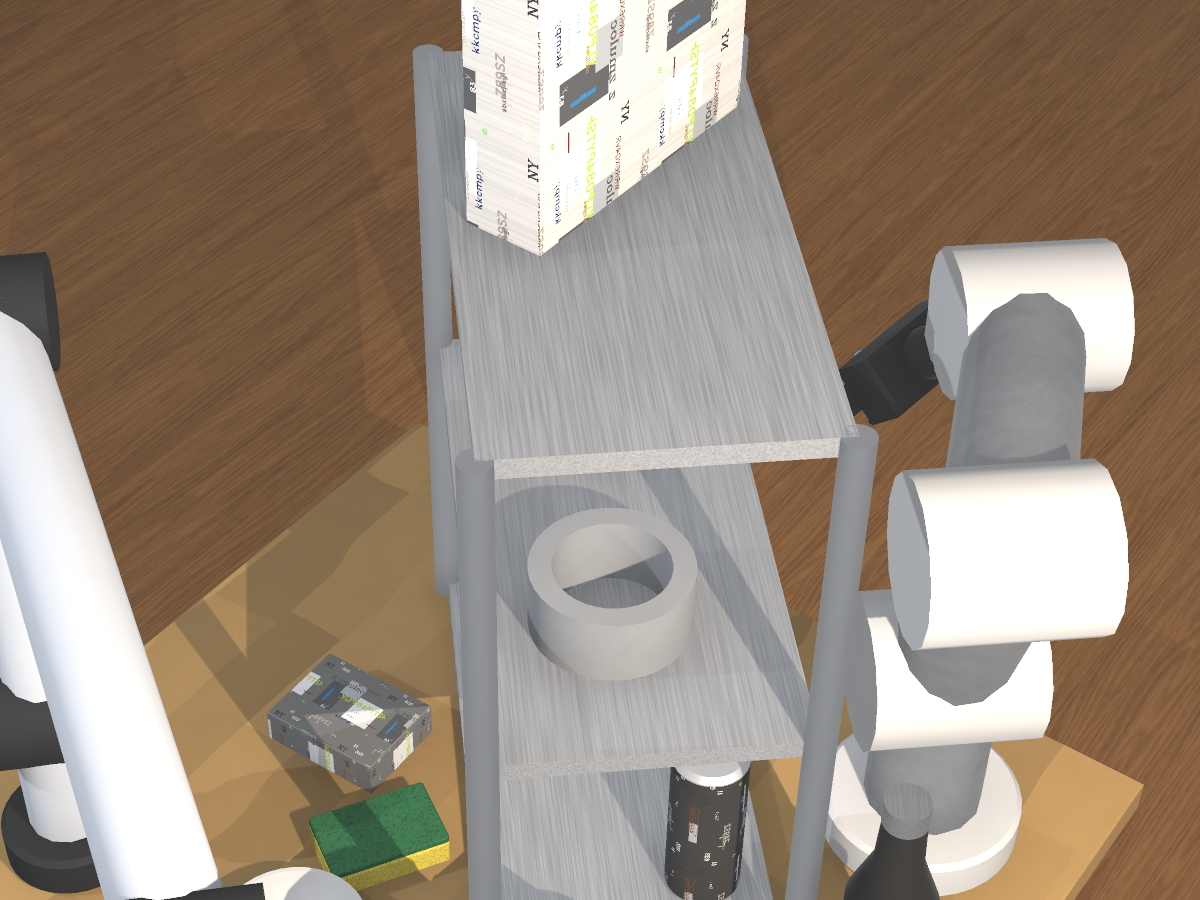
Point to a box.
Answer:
[350, 722]

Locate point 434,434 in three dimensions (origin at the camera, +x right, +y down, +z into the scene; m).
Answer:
(-0.125, -0.012, 1.658)

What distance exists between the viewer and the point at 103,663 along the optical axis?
1.161m

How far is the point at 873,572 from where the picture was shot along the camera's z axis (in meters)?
2.717

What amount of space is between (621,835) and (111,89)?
2.277 metres

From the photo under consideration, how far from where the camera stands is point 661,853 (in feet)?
5.119

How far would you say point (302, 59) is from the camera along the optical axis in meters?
3.605

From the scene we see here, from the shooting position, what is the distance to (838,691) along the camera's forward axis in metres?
1.282

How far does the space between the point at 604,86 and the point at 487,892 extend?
0.500 metres

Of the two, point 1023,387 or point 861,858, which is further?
point 861,858

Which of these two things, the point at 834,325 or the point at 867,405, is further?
the point at 834,325

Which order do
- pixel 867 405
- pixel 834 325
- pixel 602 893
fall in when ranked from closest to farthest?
pixel 602 893 → pixel 867 405 → pixel 834 325

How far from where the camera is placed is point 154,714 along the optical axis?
3.783 ft

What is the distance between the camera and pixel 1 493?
1246mm

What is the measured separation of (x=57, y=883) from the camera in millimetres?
1529

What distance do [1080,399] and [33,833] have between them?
78.0 cm

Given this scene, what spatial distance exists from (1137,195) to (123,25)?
1682 mm

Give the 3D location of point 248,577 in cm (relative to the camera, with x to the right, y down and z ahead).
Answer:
(-28.5, 10.4, 178.2)
